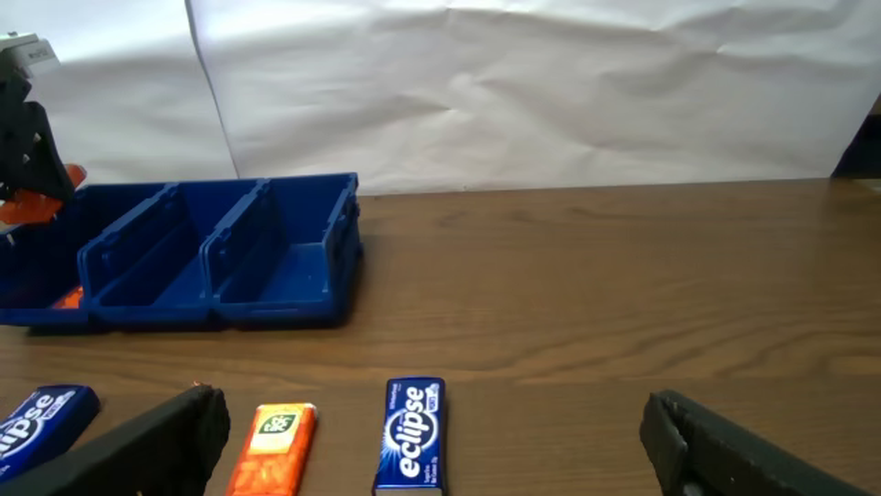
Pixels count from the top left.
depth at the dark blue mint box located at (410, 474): 242 mm
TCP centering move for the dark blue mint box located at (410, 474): 16 mm to the left and 146 mm down
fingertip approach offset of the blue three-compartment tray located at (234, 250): 266 mm
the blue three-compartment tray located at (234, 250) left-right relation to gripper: Left
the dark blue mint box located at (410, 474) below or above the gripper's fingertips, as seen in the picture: Below
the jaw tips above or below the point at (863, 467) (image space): Above
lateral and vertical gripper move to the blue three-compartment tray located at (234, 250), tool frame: 180 mm to the left and 108 mm down
